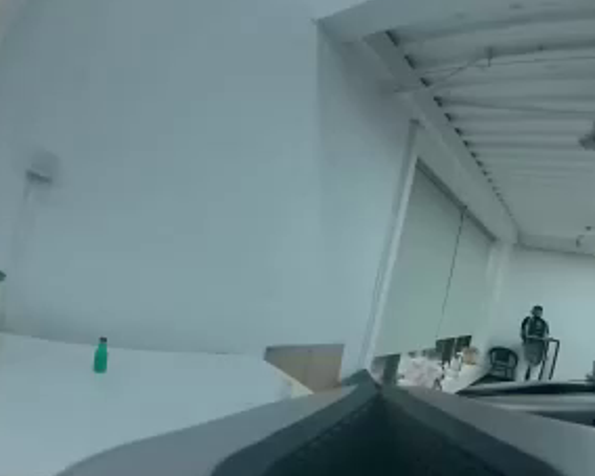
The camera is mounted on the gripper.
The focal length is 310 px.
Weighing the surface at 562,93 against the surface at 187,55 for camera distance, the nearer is the surface at 187,55.
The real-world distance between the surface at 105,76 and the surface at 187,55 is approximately 32cm.
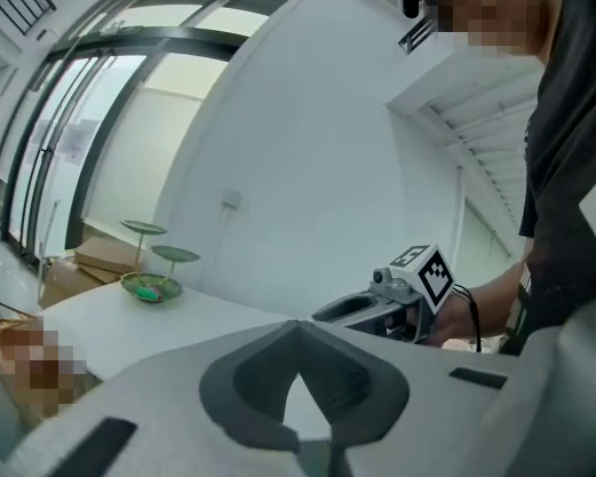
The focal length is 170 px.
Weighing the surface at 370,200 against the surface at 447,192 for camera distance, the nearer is the surface at 370,200.
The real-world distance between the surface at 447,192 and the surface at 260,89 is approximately 184cm.
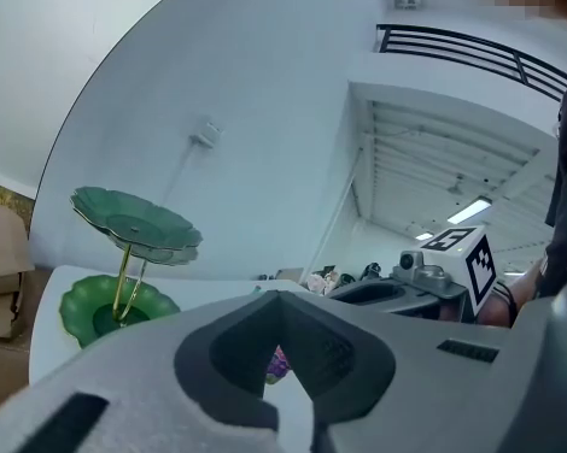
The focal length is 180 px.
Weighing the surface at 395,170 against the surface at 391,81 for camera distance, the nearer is the surface at 391,81.
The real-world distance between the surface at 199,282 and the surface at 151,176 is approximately 41cm.
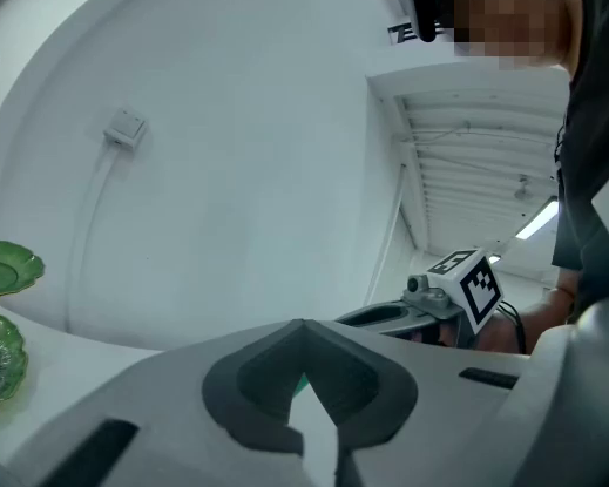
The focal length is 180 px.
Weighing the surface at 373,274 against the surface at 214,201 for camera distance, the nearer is the surface at 214,201.
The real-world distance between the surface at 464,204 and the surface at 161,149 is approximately 342cm.
